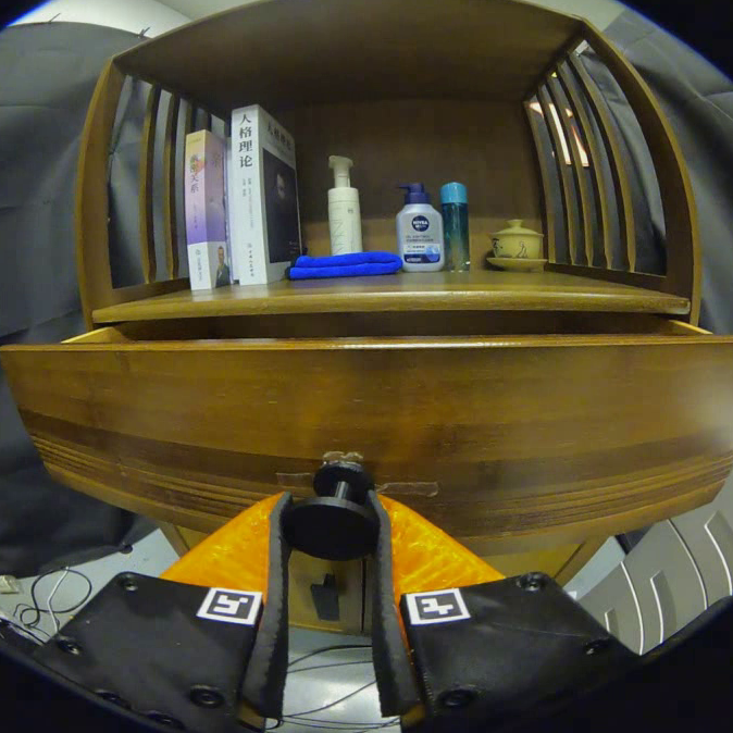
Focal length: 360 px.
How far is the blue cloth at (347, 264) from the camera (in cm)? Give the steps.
Physical size: about 13.5 cm
Edges: (290, 268), (401, 262)
Apparent size = sqrt((401 - 290)^2 + (268 - 262)^2) = 111 px
Depth = focal length * physical size / apparent size = 360 * 13.5 / 111 = 43.8 cm
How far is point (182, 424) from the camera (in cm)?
16.3
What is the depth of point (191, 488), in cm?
17.8
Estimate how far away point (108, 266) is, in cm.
31.1
